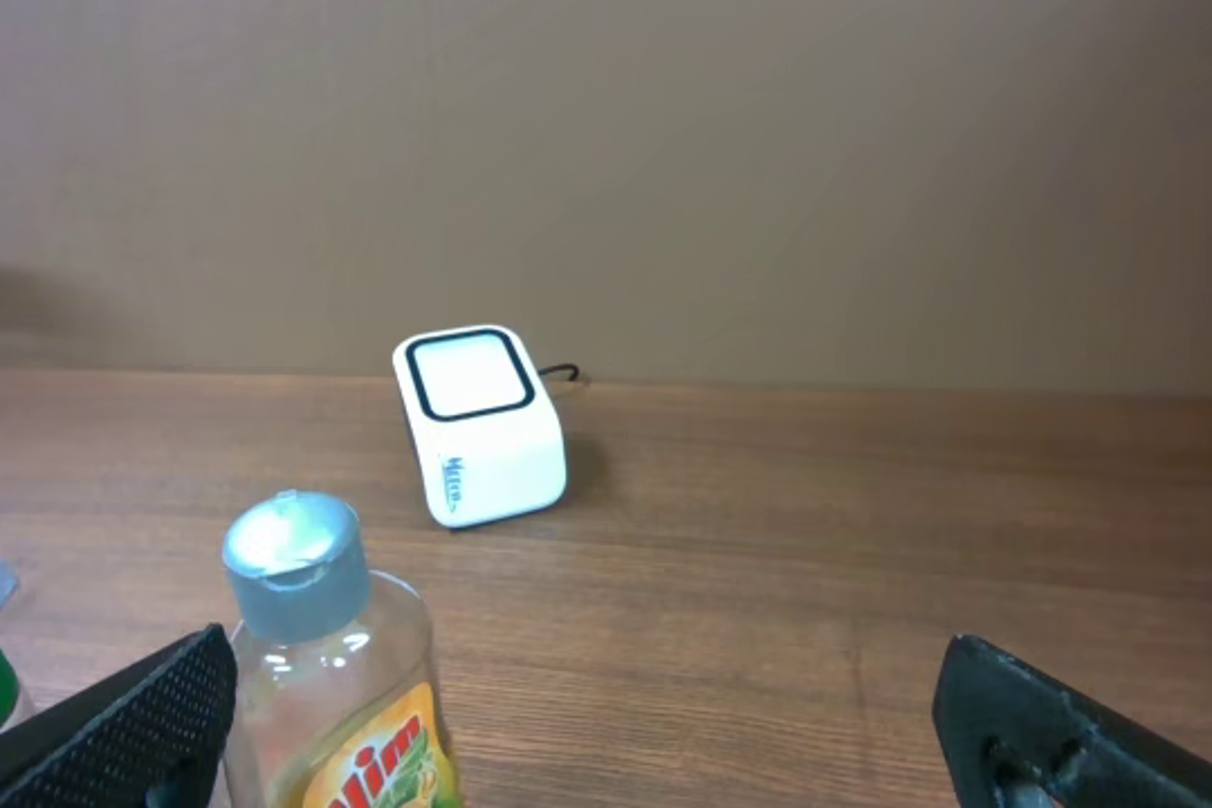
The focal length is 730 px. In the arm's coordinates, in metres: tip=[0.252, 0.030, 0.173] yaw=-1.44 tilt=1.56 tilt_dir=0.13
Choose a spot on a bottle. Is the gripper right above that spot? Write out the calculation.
Bottle: at (340, 732)
Spot straight below the gripper: below the image
Offset right in the image ≈ -0.063 m
Offset up in the image ≈ 0.057 m
Image right, in the arm's axes = (cos(yaw), sin(yaw)) = (cos(-1.44), sin(-1.44)) = (0.130, -0.991)
Image up, in the arm's axes = (-sin(yaw), cos(yaw)) = (0.991, 0.130)
Move = offset right × image right + offset up × image up = -0.063 × (0.130, -0.991) + 0.057 × (0.991, 0.130) = (0.048, 0.070) m
Target = tip + move = (0.252, 0.030) + (0.048, 0.070) = (0.300, 0.100) m
Length of the move = √(0.048² + 0.070²) = 0.085 m
Lined up (within 0.02 m)? 0.085 ≥ 0.02, so no
